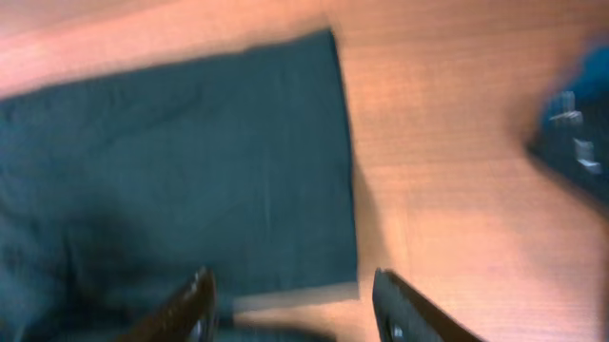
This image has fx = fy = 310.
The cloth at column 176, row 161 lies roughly 290 millimetres from the fingertips.
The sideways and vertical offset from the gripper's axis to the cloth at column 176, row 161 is 142 millimetres left and 64 millimetres down.
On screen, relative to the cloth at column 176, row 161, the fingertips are lower.
